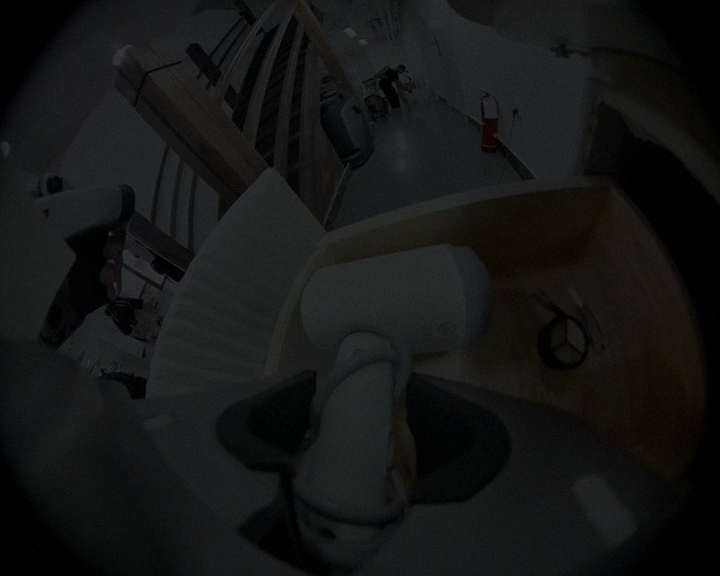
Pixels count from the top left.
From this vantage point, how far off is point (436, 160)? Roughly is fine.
Around 4 feet.
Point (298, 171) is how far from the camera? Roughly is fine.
Approximately 3 feet.
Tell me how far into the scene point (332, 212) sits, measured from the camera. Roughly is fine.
It's roughly 4 feet from the lens.
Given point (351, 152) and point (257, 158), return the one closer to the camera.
It's point (257, 158).
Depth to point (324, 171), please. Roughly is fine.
Around 4 feet.
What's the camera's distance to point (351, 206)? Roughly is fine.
4 feet.
